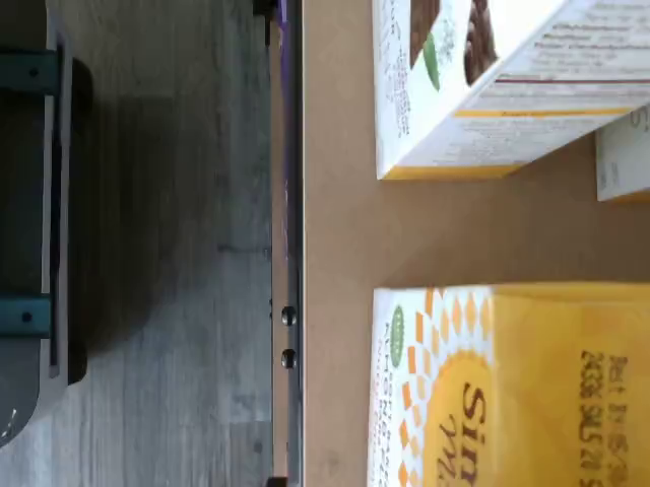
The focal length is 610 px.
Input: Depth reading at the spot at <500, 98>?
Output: roughly 14.3 cm
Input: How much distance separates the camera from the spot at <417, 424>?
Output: roughly 15.8 cm
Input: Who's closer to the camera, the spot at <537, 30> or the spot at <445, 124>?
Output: the spot at <537, 30>
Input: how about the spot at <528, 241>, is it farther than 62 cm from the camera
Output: no
